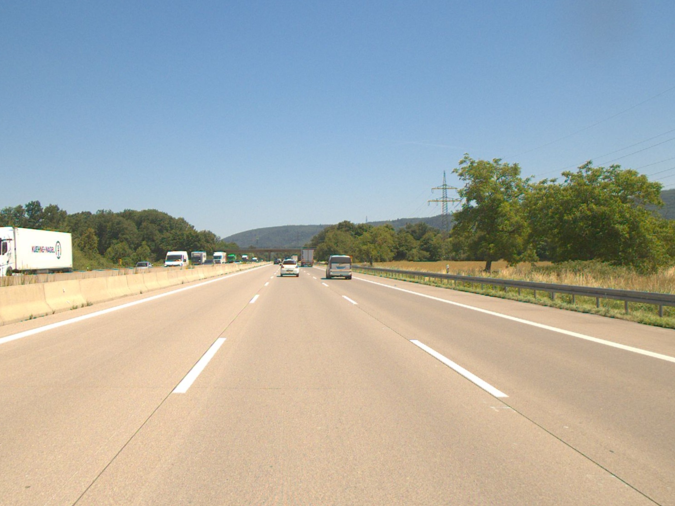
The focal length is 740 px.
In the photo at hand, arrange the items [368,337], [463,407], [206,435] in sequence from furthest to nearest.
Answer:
[368,337]
[463,407]
[206,435]

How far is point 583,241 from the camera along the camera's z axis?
55.6 metres

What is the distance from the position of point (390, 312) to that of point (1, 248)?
128ft

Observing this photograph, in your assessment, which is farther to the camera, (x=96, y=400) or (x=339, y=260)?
(x=339, y=260)

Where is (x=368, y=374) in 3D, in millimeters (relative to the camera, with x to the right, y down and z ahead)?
(416, 1559, 9947)

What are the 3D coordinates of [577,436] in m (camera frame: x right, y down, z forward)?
(2.12, 1.55, 6.62)

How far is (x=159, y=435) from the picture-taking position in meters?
6.37

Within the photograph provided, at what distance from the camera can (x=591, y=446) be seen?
245 inches

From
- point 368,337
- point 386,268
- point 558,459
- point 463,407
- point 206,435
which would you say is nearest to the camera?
point 558,459

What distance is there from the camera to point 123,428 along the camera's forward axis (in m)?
6.62

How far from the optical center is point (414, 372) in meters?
10.1

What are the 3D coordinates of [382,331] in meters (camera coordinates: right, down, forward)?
(0.95, 1.61, 15.83)

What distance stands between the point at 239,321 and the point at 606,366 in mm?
9566

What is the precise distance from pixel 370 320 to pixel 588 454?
41.8ft

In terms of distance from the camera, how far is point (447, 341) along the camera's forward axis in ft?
46.5

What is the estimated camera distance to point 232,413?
288 inches

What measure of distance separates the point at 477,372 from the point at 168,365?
14.4 feet

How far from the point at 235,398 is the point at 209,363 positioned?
9.21 feet

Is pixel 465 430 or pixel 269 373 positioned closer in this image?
pixel 465 430

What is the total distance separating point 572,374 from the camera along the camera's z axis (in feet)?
33.5

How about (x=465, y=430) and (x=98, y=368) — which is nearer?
(x=465, y=430)

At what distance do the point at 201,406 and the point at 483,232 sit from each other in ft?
231

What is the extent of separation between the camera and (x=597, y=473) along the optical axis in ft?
17.7
